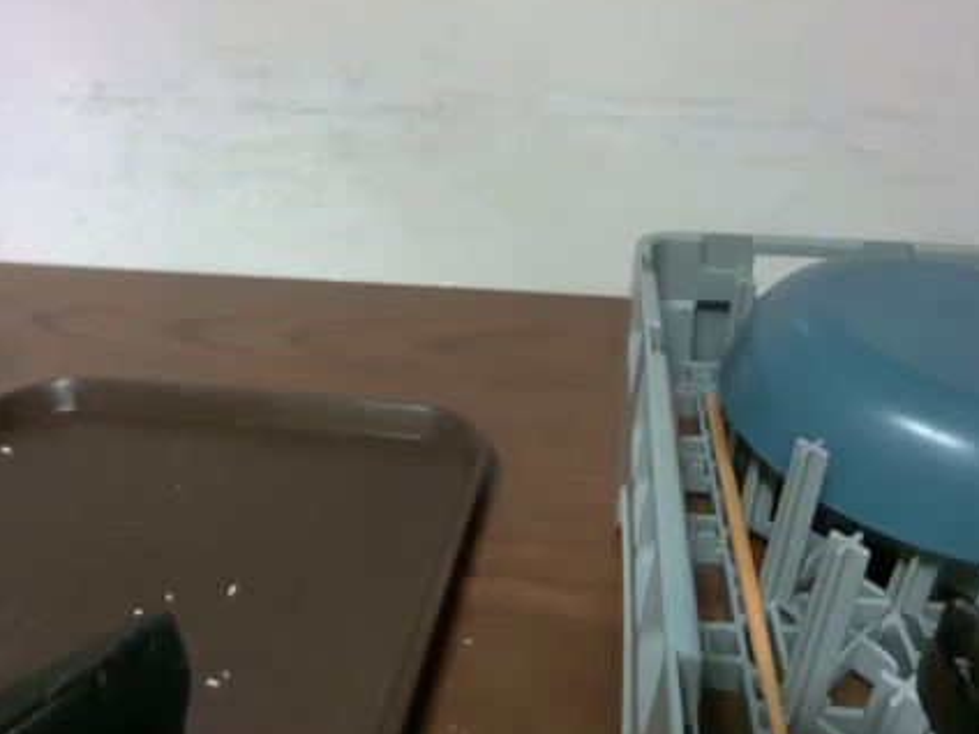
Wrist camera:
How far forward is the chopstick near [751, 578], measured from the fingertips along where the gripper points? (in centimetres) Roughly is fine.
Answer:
about 18 centimetres
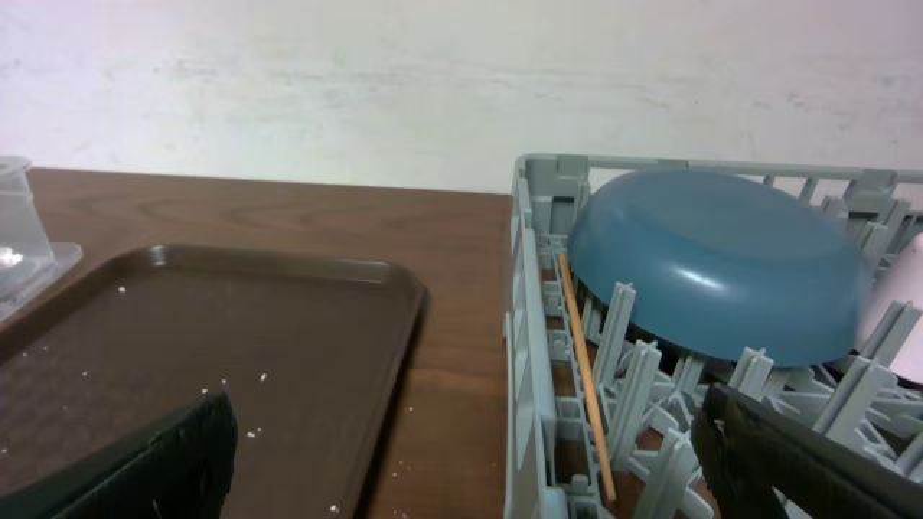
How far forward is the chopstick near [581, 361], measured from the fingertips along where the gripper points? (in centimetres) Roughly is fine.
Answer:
about 19 centimetres
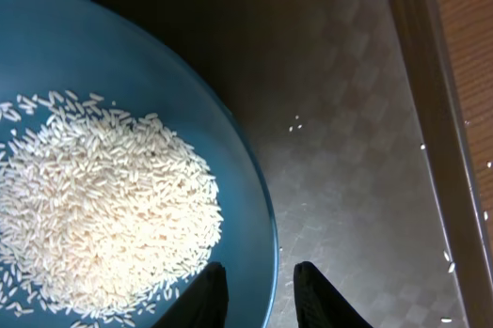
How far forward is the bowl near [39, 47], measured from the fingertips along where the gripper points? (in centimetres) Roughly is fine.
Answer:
about 7 centimetres
